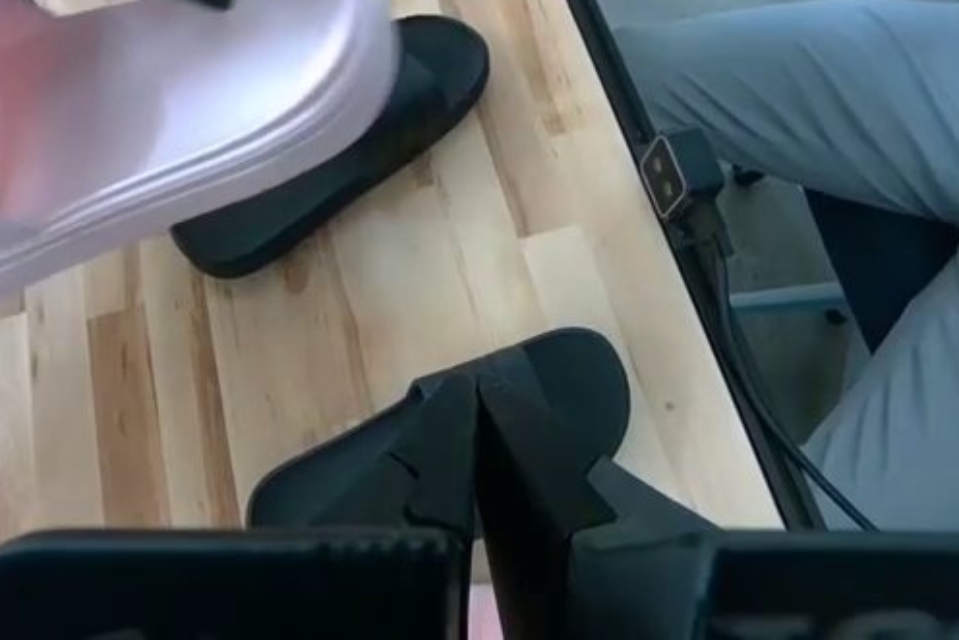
**Question:** you're the gripper. is the black slide near (242, 234) less than 14 cm from your fingertips?
**Answer:** no

